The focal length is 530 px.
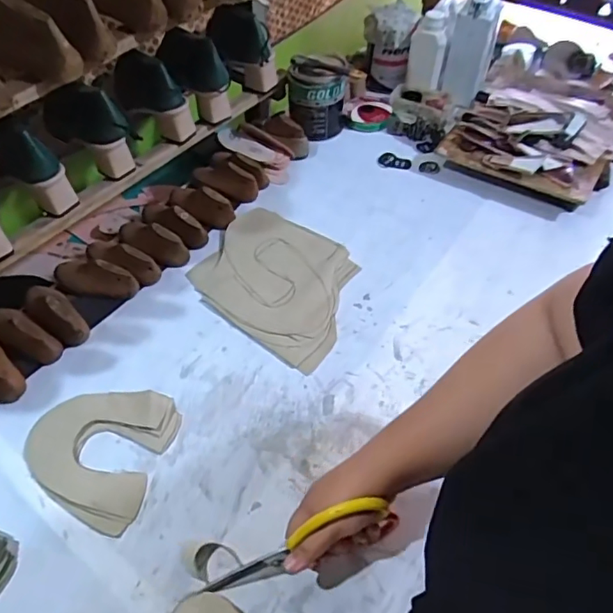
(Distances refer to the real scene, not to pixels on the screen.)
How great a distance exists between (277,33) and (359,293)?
984mm

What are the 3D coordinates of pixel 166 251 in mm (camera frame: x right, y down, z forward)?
(-223, -88, 822)

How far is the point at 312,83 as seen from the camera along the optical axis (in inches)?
37.54

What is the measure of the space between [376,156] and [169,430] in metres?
0.647

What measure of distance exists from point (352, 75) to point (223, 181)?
0.317 metres

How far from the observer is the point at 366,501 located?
50.2 cm

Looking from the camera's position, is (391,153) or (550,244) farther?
(391,153)

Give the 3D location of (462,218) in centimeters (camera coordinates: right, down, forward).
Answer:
(26.4, -15.1, 90.8)

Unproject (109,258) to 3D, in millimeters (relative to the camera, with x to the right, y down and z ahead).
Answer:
(-314, -77, 819)

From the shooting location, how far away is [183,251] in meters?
0.829

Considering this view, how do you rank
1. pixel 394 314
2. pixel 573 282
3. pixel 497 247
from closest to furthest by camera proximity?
pixel 573 282 < pixel 394 314 < pixel 497 247

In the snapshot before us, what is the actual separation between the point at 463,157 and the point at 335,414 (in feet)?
1.730

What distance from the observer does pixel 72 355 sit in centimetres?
73.6

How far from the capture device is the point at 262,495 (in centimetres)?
62.0

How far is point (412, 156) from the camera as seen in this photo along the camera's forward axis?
1006mm

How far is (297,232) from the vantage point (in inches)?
34.76

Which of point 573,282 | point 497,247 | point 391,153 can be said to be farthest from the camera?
point 391,153

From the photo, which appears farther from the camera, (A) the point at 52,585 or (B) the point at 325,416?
(B) the point at 325,416

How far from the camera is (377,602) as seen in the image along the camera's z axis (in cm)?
55.5

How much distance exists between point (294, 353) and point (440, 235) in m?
0.333

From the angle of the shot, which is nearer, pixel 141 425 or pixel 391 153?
pixel 141 425

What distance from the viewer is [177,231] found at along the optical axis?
2.804ft

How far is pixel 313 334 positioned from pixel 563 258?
16.44 inches
